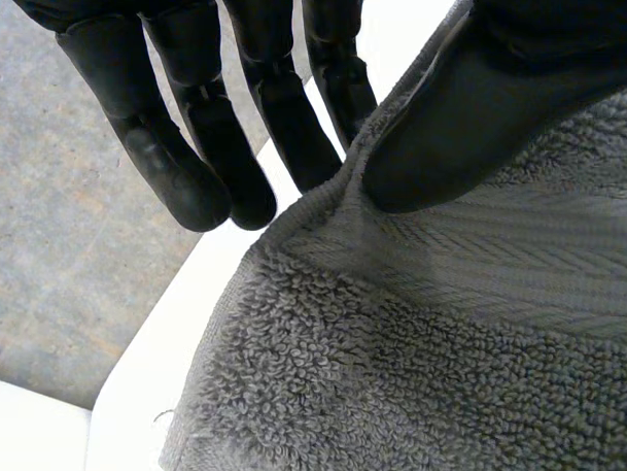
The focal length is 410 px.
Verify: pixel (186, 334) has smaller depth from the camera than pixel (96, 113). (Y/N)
Y

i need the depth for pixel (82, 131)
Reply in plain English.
From the lens, pixel (82, 131) is about 51.9 cm away.

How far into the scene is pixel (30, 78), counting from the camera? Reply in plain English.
From the lens, pixel (30, 78) is about 48.7 cm away.

